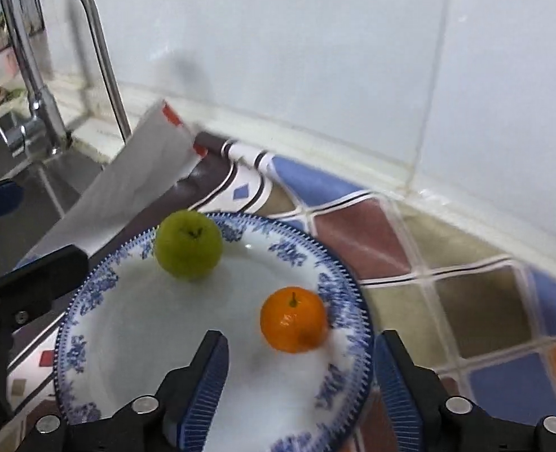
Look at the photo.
Let me know the depth of pixel [45, 398]. Answer: 0.186 m
Tell me if the orange is beyond 0.37 m from the camera. Answer: no
distance camera pixel [471, 392] Answer: 0.178 m
